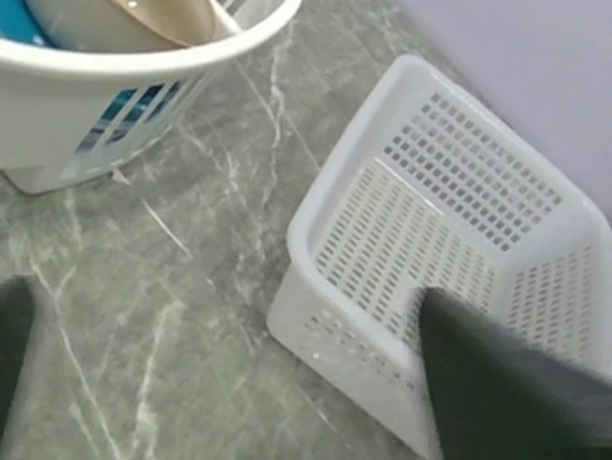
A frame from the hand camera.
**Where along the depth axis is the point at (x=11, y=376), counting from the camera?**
0.136 metres.

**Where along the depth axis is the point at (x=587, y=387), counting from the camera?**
0.098 metres.

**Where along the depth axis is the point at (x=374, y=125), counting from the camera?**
0.630 metres.

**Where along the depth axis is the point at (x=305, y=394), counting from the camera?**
0.515 metres.

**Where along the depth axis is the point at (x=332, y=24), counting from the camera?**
0.861 metres.

